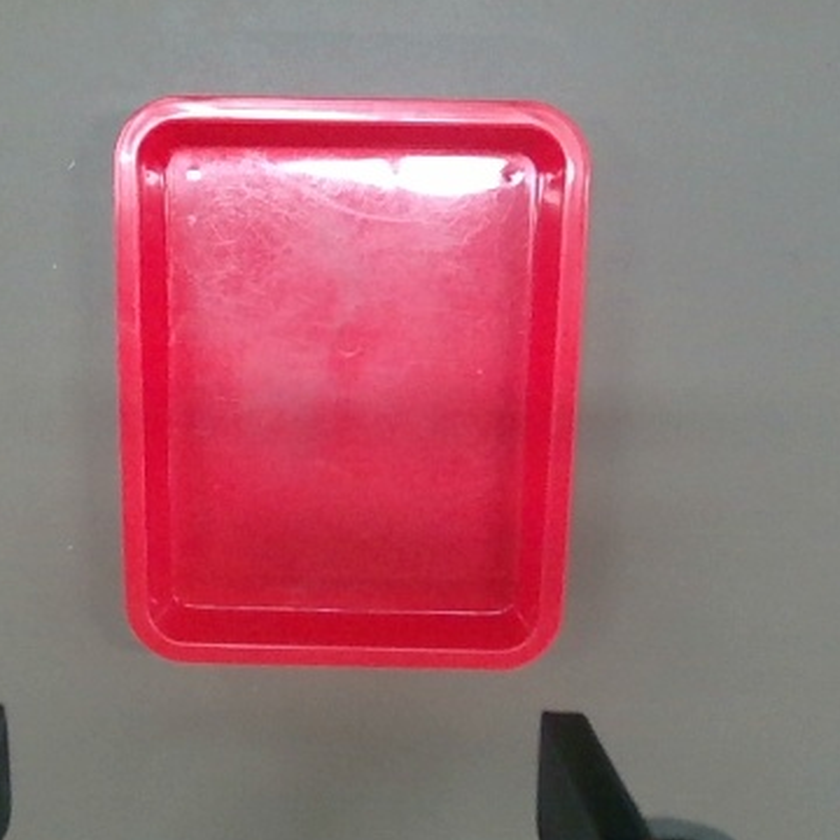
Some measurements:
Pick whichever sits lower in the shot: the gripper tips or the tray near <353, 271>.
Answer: The gripper tips
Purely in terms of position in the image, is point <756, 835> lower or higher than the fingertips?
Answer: Lower
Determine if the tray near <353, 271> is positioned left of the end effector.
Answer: No
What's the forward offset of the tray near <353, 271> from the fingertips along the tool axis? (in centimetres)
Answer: 38.4 cm
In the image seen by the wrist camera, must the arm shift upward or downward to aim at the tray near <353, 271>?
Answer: Up
